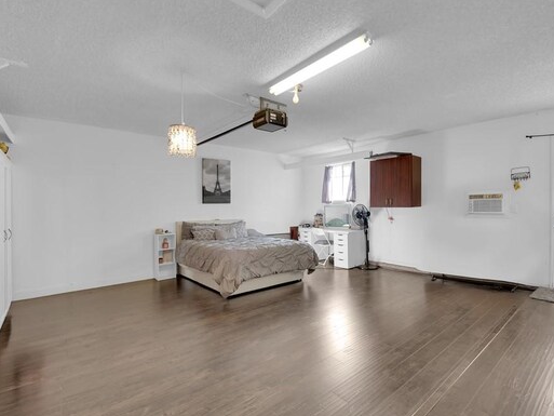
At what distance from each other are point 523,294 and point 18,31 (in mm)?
6273

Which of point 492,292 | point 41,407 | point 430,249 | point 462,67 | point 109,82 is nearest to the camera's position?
point 41,407

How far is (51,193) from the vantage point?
14.8 feet

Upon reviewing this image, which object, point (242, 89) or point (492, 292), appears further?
point (492, 292)

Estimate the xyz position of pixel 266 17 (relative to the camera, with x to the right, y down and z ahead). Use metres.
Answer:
(-0.07, -1.34, 2.01)

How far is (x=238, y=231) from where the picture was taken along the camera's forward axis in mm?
5813

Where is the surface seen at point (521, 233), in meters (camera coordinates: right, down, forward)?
(3.74, 0.40, 4.10)

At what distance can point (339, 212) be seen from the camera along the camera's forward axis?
6761mm

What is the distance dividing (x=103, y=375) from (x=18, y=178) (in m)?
3.56

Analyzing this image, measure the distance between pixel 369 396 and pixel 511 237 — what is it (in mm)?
3898

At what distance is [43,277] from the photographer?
4413mm

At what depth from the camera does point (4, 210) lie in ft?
11.0

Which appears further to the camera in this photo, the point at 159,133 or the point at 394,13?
the point at 159,133

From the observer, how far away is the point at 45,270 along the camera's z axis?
444 centimetres

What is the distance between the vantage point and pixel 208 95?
3.46m

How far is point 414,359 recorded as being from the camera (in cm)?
231

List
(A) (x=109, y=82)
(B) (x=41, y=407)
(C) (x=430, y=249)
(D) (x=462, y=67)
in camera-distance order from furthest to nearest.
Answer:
(C) (x=430, y=249), (A) (x=109, y=82), (D) (x=462, y=67), (B) (x=41, y=407)

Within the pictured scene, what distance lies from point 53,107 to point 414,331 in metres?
5.22

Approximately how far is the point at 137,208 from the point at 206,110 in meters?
2.40

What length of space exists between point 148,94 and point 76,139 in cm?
208

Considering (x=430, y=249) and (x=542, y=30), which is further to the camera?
(x=430, y=249)

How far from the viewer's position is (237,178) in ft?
21.4

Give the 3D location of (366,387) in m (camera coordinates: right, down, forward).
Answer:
(0.65, 1.29, 1.98)
